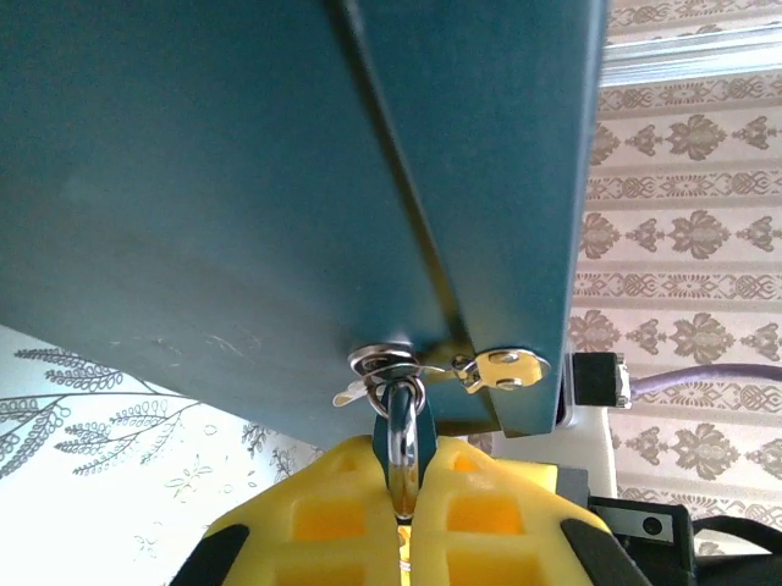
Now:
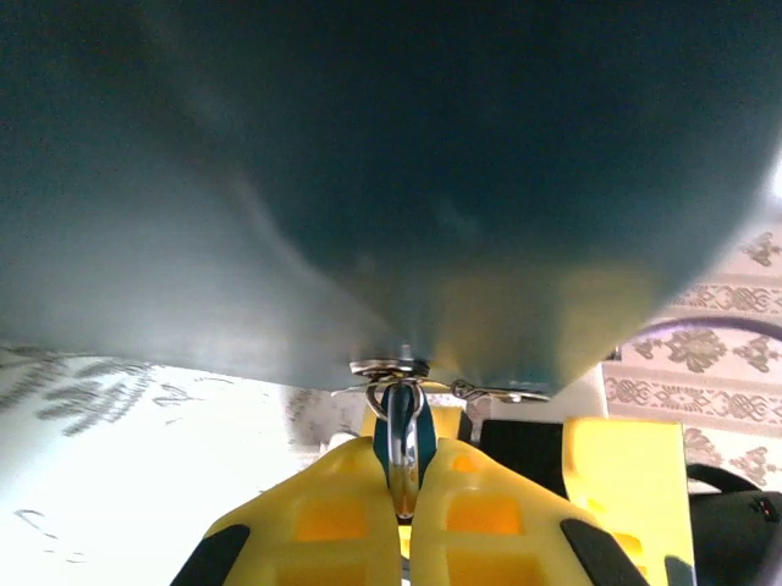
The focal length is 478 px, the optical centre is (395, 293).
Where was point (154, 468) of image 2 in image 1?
[64, 522]
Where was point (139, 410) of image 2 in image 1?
[39, 461]
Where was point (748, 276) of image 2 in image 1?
[751, 263]
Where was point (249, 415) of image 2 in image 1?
[193, 450]
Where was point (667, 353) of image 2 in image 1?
[673, 347]
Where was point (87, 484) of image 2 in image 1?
out of view
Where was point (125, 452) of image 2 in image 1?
[20, 510]
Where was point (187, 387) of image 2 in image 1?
[105, 428]
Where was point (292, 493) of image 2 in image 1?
on the gripper
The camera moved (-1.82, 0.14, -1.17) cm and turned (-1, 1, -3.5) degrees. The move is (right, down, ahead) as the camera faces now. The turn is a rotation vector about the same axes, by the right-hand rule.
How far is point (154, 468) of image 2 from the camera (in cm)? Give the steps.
In image 1: (64, 522)
Lens distortion: small
Corrected for the turn = (64, 522) rotated by (1, -1, 3.5) degrees = (41, 494)
Disparity in x = 41 - 154 = -113 px
Pixels from centre = 41 - 395 = -354 px
Depth = (focal length * move right - pixels from centre * move ahead) / disparity = (478 * (-1.82) - (-354) * (-1.17)) / (-113) = (-869.96 - 414.18) / (-113) = -1284.14 / (-113) = 11.4 cm
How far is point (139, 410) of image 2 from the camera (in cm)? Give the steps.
In image 1: (39, 461)
Lens distortion: small
Corrected for the turn = (39, 461) rotated by (1, -1, 3.5) degrees = (18, 431)
Disparity in x = 18 - 139 = -121 px
Pixels from centre = 18 - 395 = -377 px
Depth = (focal length * move right - pixels from centre * move ahead) / disparity = (478 * (-1.82) - (-377) * (-1.17)) / (-121) = (-869.96 - 441.09) / (-121) = -1311.05 / (-121) = 10.8 cm
